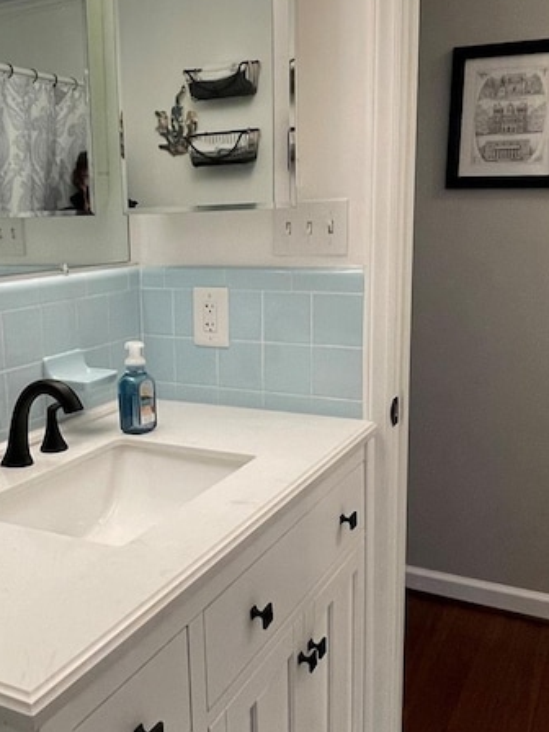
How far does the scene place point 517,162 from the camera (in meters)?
2.42

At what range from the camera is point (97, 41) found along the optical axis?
62.8 inches

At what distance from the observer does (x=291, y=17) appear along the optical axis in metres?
1.49

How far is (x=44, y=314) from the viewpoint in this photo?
56.9 inches

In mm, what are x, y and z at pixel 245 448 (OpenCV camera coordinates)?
(-54, 147, 1388)

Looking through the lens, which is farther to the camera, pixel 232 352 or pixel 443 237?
pixel 443 237

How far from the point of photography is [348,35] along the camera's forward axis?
4.88 feet

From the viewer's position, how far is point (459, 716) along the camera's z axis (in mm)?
2156

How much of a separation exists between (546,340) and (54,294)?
1.62m

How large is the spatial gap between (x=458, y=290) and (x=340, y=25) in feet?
4.08

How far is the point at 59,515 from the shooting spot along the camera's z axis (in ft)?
4.27

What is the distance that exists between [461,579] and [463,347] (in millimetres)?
799

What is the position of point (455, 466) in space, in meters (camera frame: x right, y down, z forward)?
(0.59, 0.34, 2.68)

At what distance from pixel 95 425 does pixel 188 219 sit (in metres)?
0.50

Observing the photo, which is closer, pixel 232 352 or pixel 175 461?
pixel 175 461

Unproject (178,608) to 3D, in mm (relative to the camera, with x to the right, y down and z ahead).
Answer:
(-114, 285, 905)

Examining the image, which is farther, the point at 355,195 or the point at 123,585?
the point at 355,195

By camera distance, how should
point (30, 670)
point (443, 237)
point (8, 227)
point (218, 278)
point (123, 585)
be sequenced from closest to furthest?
point (30, 670)
point (123, 585)
point (8, 227)
point (218, 278)
point (443, 237)

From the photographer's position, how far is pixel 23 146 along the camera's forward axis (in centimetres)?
144

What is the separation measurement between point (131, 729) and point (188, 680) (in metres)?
0.13

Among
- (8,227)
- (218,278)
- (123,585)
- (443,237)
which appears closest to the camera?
(123,585)

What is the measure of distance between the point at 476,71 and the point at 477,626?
1742 millimetres

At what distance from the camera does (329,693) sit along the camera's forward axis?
1.48 meters
